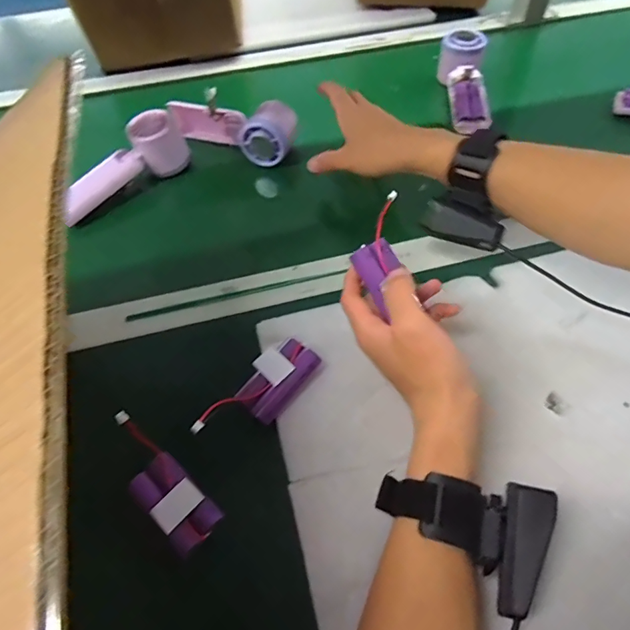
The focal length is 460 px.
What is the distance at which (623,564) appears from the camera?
0.287 metres

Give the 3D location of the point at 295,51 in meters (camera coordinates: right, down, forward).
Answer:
(-0.029, -0.404, 0.700)

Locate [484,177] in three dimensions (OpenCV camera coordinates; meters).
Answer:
(0.137, -0.112, 0.370)

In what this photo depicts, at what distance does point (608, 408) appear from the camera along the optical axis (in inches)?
13.74

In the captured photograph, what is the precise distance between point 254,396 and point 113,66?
0.583 meters

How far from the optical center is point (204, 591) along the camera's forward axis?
0.416 m

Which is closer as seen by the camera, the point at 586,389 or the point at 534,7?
the point at 586,389

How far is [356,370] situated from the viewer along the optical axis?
37.3 centimetres

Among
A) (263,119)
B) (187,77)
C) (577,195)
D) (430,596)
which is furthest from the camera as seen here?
(187,77)

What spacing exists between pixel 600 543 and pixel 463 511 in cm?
11.3

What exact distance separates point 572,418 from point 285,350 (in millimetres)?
224

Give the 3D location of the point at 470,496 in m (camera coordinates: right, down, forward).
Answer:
(0.090, 0.104, 0.263)

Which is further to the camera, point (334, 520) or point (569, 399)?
point (569, 399)

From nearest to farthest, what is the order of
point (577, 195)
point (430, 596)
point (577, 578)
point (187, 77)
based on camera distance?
point (430, 596), point (577, 578), point (577, 195), point (187, 77)

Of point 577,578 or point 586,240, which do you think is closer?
point 577,578

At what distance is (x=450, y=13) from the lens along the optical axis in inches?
29.83

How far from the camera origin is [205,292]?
0.433 meters

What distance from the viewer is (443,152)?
39.2 cm

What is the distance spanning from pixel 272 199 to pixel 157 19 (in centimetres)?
31.6

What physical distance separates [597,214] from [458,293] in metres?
0.124

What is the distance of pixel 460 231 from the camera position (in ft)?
1.278

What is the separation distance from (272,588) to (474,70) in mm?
657

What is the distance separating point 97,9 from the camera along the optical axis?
0.616 meters
